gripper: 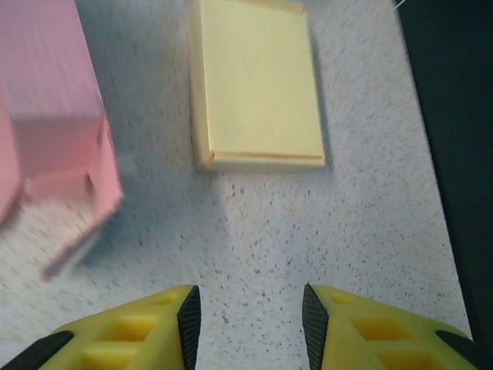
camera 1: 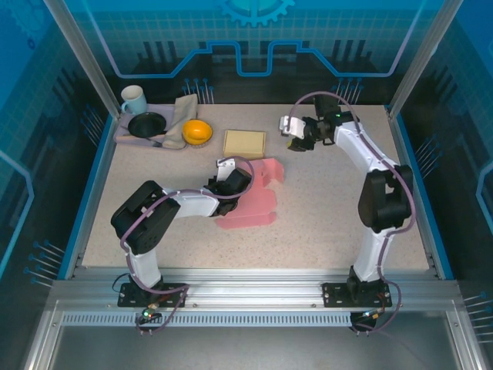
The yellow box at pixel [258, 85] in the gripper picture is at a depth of 248 millimetres.
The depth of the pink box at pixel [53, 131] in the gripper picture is 142 millimetres.
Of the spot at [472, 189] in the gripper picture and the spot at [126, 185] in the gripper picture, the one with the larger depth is the spot at [472, 189] in the gripper picture.
